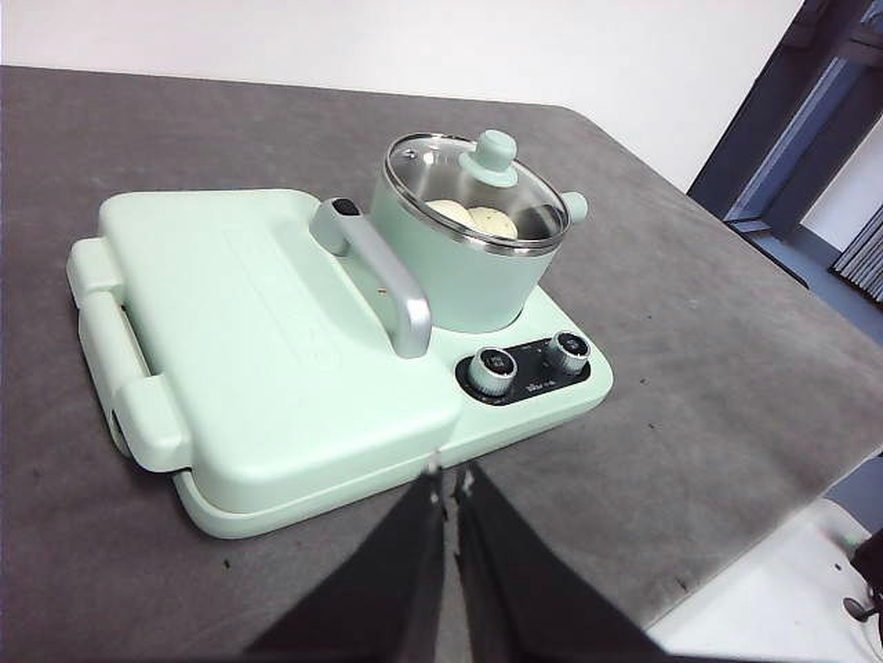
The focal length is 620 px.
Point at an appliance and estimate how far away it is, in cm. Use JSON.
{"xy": [293, 351], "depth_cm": 37.9}
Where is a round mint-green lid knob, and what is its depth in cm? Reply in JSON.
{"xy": [489, 165], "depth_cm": 47.5}
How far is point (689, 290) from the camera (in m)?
0.82
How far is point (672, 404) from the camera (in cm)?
62.4
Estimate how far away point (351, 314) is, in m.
0.42
